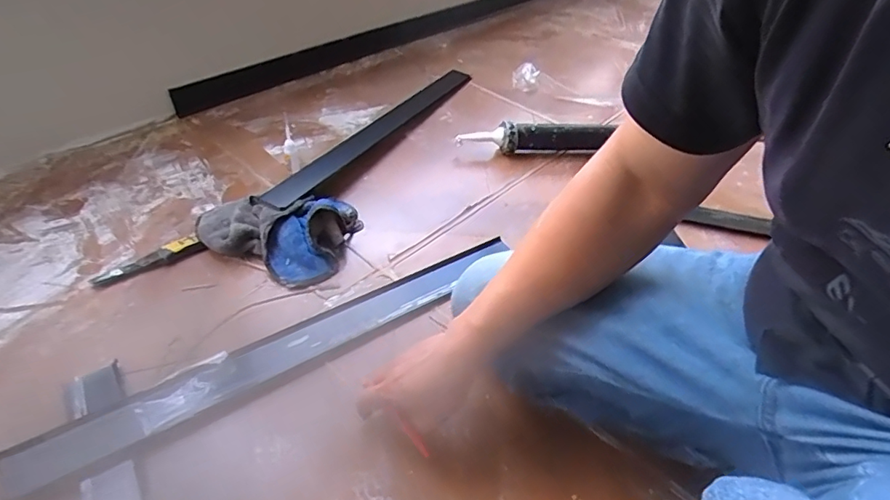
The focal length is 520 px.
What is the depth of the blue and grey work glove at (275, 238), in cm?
79.2
